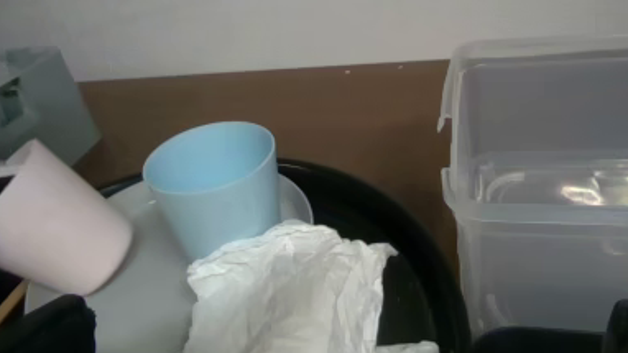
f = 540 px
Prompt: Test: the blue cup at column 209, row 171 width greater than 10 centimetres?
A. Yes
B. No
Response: B. No

